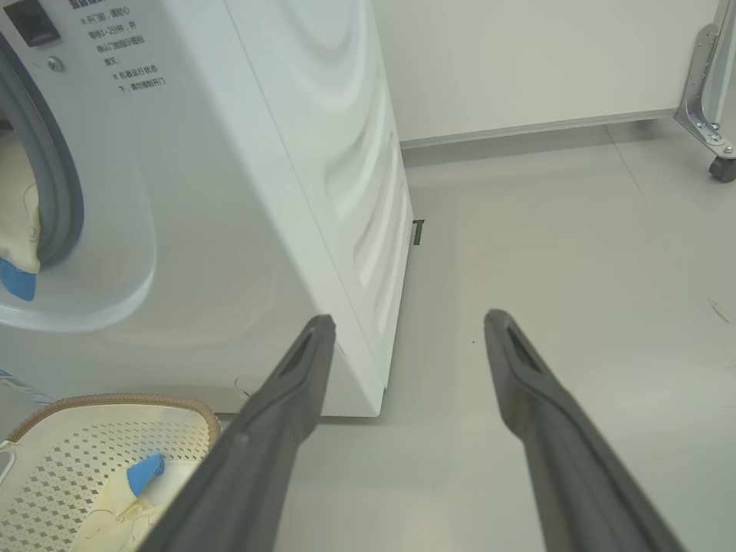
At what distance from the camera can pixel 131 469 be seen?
1.685 feet

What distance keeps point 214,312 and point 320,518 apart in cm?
27.0

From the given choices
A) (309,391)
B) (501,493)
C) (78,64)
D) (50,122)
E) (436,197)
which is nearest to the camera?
(309,391)

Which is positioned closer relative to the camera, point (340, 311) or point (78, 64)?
point (78, 64)

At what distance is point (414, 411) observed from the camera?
1.645 ft

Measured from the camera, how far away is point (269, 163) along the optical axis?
0.260 meters

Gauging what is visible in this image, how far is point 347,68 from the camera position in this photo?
408mm

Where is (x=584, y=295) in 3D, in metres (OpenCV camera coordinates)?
(0.336, 0.031, 0.559)

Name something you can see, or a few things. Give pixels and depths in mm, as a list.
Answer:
- white washing machine [242, 192]: 253 mm
- basket [36, 459]: 478 mm
- castor [725, 160]: 631 mm

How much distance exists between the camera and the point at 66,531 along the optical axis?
0.492 meters

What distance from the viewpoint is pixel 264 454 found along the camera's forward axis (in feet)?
0.236

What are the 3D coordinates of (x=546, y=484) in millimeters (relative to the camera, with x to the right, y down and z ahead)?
(35, 41, 70)

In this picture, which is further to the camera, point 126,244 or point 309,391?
point 126,244

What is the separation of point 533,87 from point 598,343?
0.563 metres

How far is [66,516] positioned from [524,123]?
1.019 meters

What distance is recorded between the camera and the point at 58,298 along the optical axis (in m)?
0.428

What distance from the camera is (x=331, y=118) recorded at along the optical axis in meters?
0.362

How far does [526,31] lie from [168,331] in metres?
0.785
